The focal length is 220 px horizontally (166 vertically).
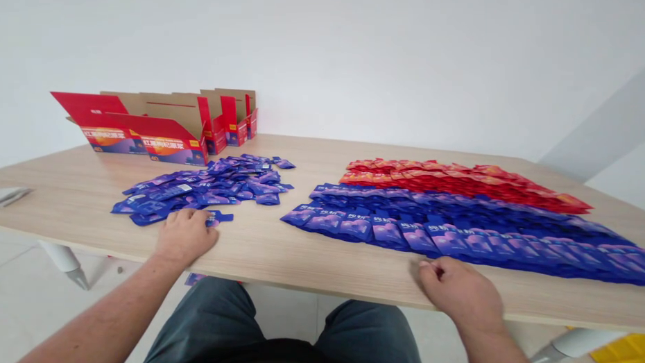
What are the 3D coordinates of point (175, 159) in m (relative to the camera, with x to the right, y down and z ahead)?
(-0.523, -0.109, 0.705)

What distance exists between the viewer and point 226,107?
863 mm

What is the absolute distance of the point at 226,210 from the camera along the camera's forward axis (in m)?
0.51

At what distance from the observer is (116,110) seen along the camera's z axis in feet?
2.10

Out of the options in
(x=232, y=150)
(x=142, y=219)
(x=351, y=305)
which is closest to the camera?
(x=142, y=219)

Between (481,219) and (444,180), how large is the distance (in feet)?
0.55

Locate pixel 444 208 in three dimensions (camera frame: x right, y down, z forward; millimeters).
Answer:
(291, 93, 588)

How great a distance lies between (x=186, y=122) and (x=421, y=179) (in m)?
0.90

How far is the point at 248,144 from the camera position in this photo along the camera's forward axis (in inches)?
45.17

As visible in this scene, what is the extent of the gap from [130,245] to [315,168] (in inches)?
25.11

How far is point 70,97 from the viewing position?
1.945 ft

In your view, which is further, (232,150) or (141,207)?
(232,150)

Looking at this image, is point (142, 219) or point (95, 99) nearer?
point (142, 219)

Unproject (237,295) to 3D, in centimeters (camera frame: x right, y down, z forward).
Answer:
(-21.8, 39.4, 49.8)

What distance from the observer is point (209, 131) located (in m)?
0.78

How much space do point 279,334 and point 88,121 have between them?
4.279 feet

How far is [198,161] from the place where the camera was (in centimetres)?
70.4

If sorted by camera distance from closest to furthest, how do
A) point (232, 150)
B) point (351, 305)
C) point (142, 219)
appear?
point (142, 219) → point (351, 305) → point (232, 150)

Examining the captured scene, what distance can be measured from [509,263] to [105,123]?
1208 millimetres

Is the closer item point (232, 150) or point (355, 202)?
point (355, 202)

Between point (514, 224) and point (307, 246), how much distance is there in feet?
1.64

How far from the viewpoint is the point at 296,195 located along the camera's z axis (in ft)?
2.03

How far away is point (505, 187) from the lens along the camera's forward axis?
710mm
